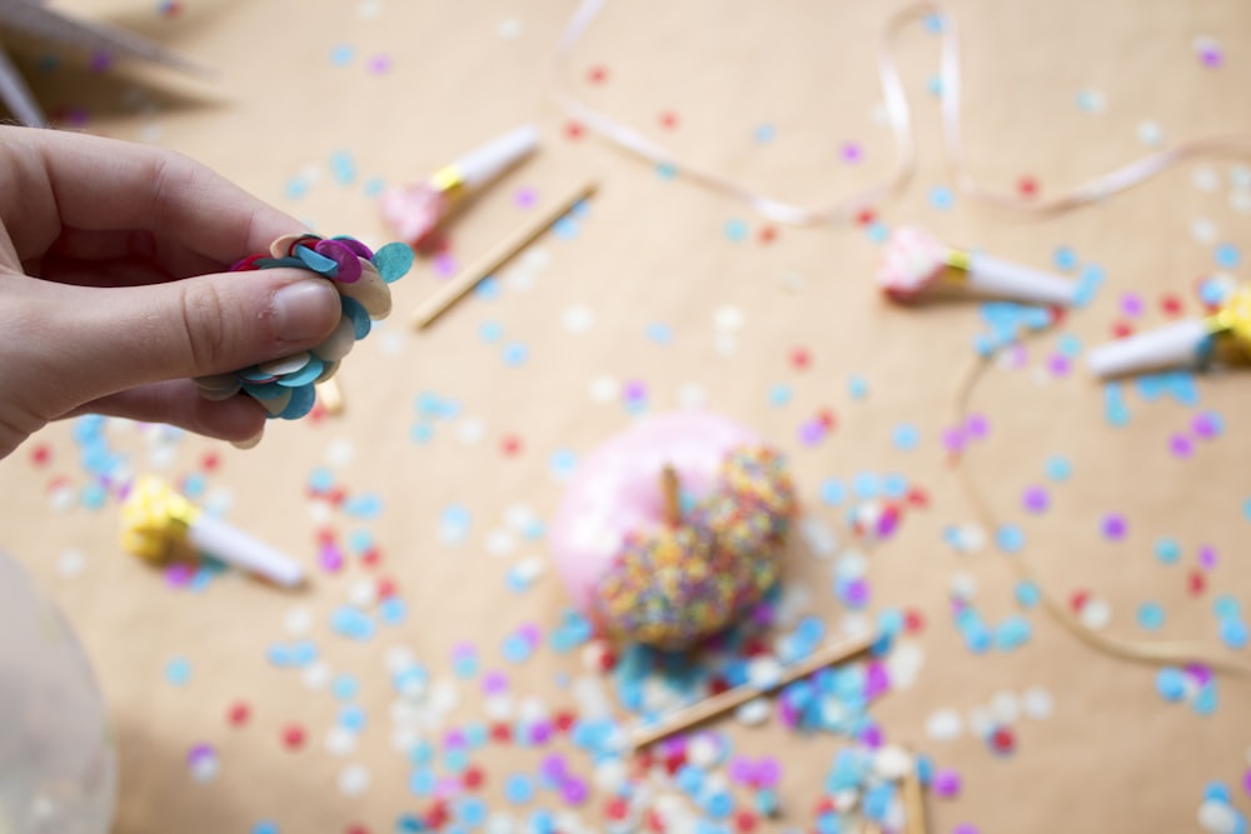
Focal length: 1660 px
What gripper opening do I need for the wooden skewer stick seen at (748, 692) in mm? Around 6 mm across.
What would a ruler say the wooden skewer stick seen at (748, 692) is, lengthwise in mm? Roughly 92 mm at its longest.
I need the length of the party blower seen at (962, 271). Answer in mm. around 73 mm
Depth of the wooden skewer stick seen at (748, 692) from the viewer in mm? Close to 572 mm.
